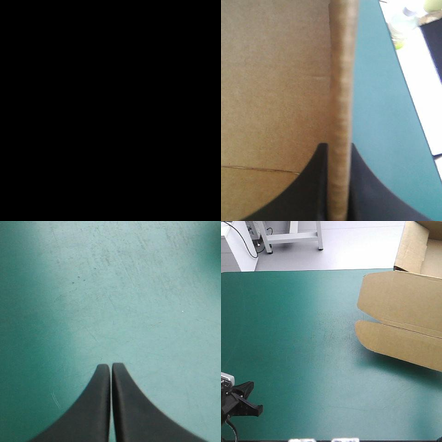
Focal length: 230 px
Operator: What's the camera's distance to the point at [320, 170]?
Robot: 9.0 cm
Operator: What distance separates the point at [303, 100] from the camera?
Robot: 20.4 cm
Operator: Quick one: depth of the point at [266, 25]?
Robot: 20.3 cm
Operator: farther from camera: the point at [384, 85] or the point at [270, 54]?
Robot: the point at [384, 85]
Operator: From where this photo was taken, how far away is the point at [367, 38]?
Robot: 38.9 cm
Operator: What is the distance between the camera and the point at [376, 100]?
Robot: 36.6 cm
